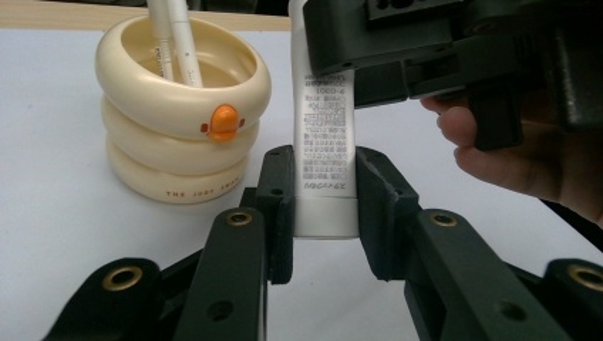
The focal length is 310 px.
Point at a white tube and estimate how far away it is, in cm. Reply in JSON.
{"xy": [323, 152], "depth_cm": 9.4}
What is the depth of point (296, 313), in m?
0.20
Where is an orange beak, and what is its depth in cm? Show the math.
Pixel: (223, 121)
Edges: (218, 141), (229, 106)
Size in the image = sqrt((229 - 218)^2 + (141 - 106)^2) = 37 px
Actual size ≈ 2.0 cm
Distance from the camera = focal length * actual size / size in the image = 310 * 2.0 / 37 = 16.8 cm
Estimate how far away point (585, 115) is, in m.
0.11
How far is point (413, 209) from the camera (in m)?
0.07
